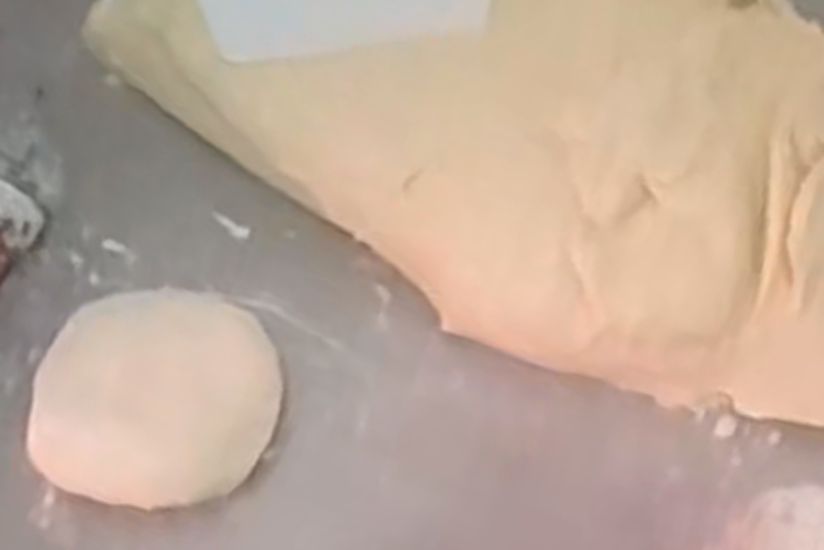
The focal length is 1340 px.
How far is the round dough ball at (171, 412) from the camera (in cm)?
56.2
